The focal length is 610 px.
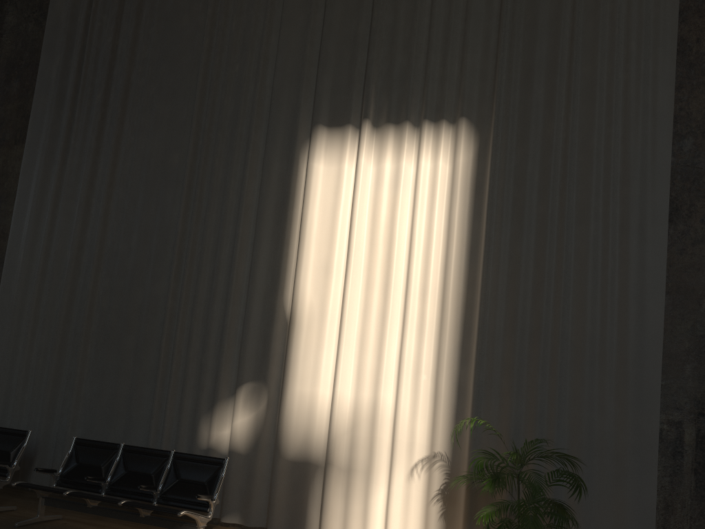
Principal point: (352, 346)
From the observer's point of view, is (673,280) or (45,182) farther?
(45,182)

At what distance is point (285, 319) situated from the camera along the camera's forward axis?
21.5 feet

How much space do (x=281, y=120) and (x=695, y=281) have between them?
4.56 meters

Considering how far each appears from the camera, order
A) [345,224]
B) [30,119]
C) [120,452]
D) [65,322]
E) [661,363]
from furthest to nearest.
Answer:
[30,119]
[65,322]
[345,224]
[120,452]
[661,363]

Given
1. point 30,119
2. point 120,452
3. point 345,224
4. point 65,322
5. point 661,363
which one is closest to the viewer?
point 661,363

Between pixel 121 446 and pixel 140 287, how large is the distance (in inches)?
79.8

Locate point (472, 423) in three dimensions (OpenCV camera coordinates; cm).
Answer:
(100, 64, 504)

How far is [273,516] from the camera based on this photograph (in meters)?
6.18

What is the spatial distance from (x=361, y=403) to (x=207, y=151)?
351 centimetres

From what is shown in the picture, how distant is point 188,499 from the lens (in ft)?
18.3

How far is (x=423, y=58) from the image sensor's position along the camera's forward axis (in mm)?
6443

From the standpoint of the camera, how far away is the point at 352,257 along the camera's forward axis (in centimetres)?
627

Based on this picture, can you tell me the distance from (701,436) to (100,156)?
739 centimetres

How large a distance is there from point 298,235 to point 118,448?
290 cm

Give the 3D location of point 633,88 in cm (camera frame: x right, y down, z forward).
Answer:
(263, -242, 567)

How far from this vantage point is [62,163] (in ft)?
25.4

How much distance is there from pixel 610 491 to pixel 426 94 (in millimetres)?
4280

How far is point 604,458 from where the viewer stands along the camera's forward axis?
17.6 feet

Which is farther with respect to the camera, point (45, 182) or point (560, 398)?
point (45, 182)

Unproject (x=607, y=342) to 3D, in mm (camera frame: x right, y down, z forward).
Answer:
(2301, -33, 5457)

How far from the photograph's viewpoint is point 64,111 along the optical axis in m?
7.97

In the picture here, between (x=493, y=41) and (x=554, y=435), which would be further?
(x=493, y=41)

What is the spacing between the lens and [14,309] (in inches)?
301
